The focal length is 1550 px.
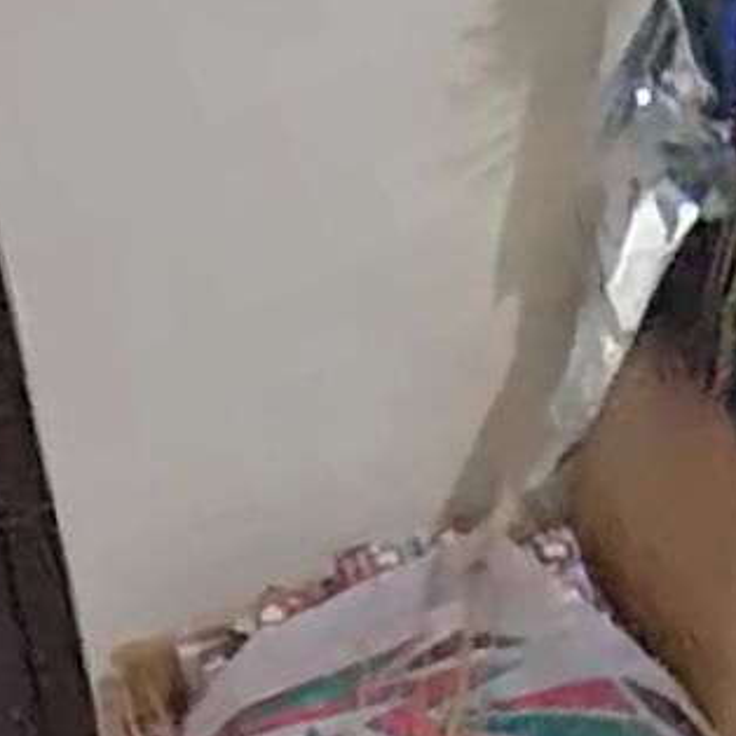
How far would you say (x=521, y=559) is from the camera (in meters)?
1.355

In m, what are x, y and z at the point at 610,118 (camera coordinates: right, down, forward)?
(0.183, -0.187, 1.179)

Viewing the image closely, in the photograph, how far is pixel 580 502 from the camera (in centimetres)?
120.1

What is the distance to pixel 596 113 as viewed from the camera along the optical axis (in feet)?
3.922

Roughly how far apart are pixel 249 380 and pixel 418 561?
274mm

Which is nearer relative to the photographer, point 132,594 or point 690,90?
point 690,90

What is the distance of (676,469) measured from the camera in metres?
1.133

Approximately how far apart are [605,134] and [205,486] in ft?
2.031

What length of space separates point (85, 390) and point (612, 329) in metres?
0.617

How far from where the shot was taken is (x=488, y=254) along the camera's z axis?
1.391 metres

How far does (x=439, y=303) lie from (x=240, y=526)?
0.357 metres

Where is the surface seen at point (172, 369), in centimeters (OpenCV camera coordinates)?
(-18.6, 0.3, 152.5)

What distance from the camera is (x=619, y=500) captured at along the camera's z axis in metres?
1.165

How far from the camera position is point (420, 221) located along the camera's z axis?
1.361m

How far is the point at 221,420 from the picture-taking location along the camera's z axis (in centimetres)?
156.3

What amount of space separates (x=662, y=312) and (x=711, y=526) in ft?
0.543

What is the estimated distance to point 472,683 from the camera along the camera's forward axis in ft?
4.109

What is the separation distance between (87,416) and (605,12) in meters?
0.678

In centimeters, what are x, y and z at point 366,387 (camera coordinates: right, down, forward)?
(-0.1, 2.0, 151.2)

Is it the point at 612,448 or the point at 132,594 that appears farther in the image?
the point at 132,594
